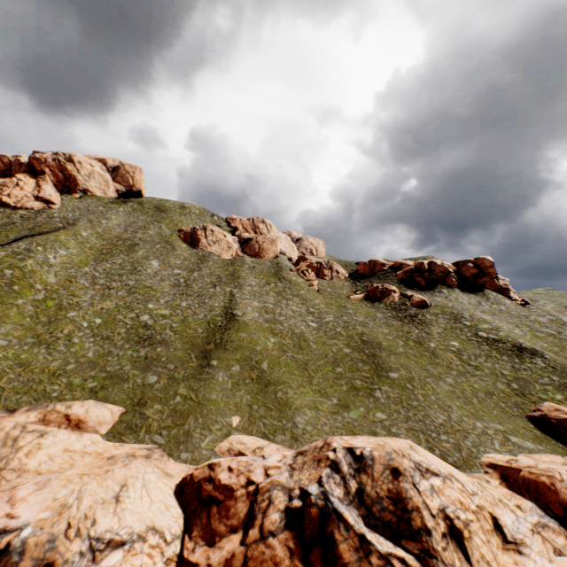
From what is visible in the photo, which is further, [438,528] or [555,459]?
[555,459]

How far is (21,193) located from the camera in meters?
64.9

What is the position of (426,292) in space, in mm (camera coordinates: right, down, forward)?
(28152, 1830, 55781)

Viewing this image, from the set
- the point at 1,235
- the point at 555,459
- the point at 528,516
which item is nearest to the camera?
the point at 528,516

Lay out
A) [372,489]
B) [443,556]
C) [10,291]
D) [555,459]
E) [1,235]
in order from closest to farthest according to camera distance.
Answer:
[443,556], [372,489], [555,459], [10,291], [1,235]

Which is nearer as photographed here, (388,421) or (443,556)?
(443,556)

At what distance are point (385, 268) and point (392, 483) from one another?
5654 cm

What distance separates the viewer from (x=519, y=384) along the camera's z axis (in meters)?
33.6

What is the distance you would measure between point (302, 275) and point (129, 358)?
123 ft

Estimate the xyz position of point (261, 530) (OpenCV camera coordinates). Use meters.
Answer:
(-1.06, 12.08, 13.88)

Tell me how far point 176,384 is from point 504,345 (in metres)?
43.9

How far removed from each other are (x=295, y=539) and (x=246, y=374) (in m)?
18.6

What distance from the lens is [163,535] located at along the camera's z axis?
14438mm

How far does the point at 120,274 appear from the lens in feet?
161

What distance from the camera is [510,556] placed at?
15.2m

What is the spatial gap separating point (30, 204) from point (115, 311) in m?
46.3

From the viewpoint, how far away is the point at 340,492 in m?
14.8

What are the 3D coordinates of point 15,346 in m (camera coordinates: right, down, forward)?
(-29.04, 6.86, 30.72)

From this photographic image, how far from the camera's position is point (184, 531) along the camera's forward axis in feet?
50.8

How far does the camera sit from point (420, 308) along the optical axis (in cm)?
4978

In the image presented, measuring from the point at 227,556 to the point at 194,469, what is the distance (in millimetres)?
5233

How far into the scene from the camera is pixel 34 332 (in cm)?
3331
